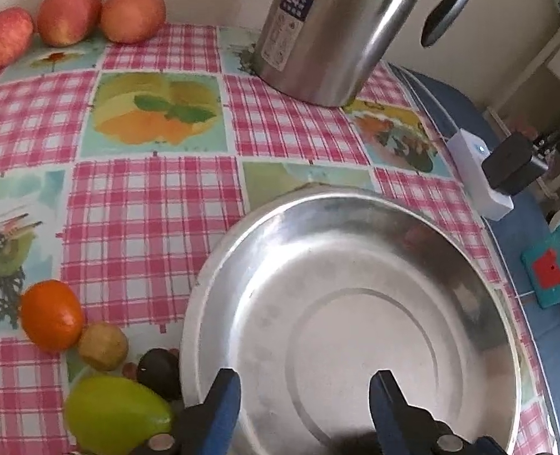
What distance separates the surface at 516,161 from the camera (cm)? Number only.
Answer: 28.5
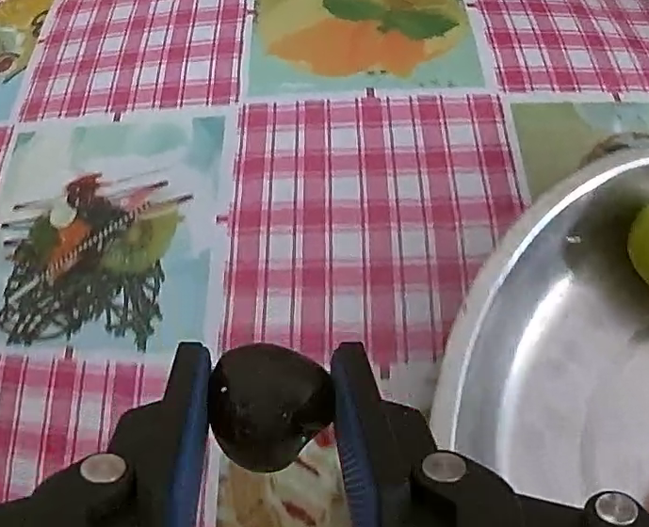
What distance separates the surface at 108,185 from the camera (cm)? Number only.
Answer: 24.3
